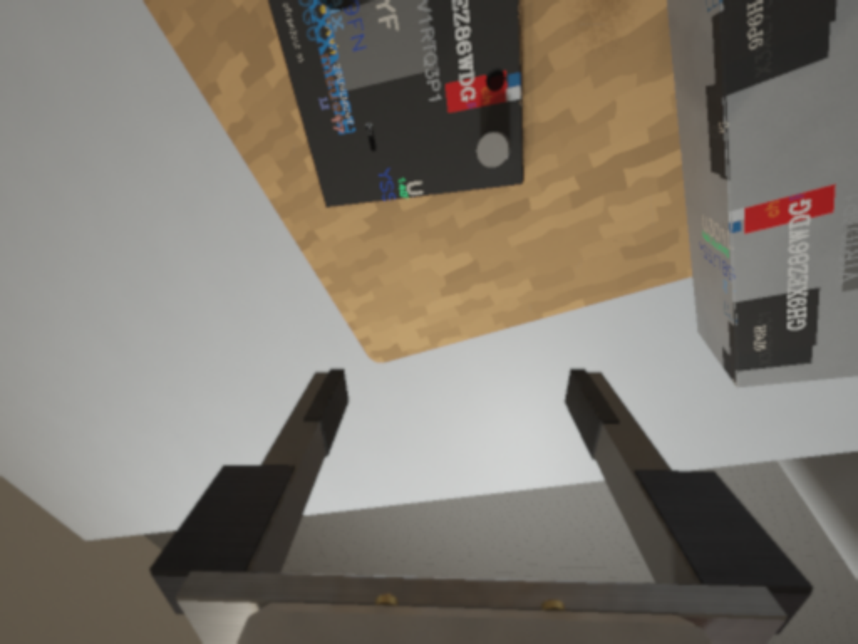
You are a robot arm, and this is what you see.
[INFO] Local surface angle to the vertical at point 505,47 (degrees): 90
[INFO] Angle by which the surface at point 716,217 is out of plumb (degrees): 0
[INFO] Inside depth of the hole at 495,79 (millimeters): 16
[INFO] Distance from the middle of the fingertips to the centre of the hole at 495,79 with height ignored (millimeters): 123
